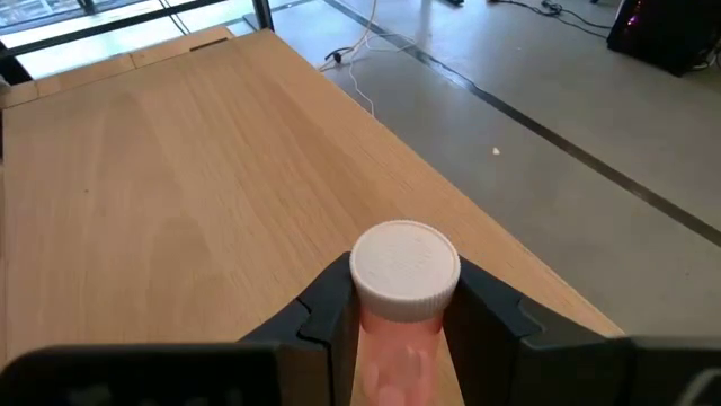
(1) The pink white-capped bottle seen at (402, 296) vs the point at (505, 61): is the first one farther from the camera? Return a boolean.
Solution: false
(2) which one closer to camera, the point at (499, 268) or the point at (548, 165)?
Solution: point at (499, 268)
(3) Depth of the point at (215, 128) from the viewer? In cm, please. Number only.
Solution: 21.8
